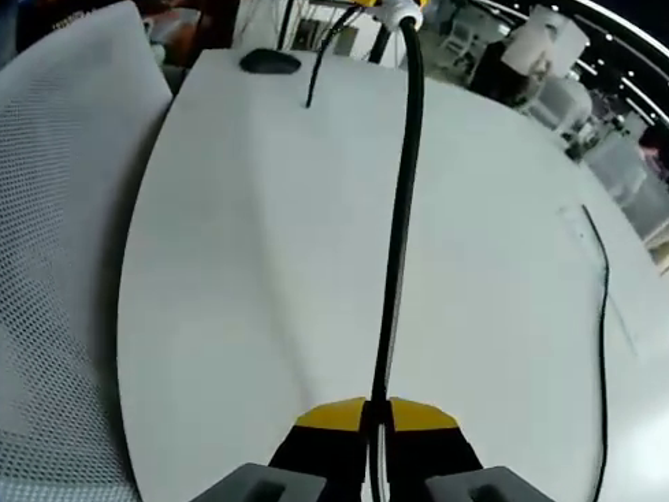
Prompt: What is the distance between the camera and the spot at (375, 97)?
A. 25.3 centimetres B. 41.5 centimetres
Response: B.

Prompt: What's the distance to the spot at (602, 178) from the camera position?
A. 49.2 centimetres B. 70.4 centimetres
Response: B.

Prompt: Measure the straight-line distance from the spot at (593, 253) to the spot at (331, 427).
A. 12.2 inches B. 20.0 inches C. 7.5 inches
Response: B.

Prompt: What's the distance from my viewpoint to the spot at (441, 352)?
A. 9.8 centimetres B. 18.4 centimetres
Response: B.

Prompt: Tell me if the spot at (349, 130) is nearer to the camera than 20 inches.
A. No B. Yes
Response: B.

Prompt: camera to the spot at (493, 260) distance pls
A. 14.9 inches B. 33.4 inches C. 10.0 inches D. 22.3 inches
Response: C.

